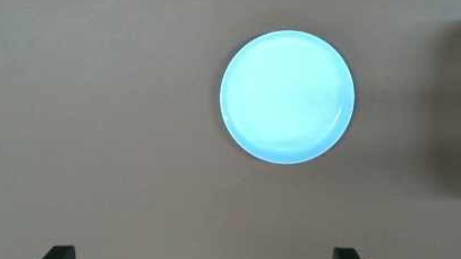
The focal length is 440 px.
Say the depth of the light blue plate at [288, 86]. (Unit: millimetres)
It's 614 millimetres away.
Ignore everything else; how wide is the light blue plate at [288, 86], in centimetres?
18.6 centimetres, roughly.
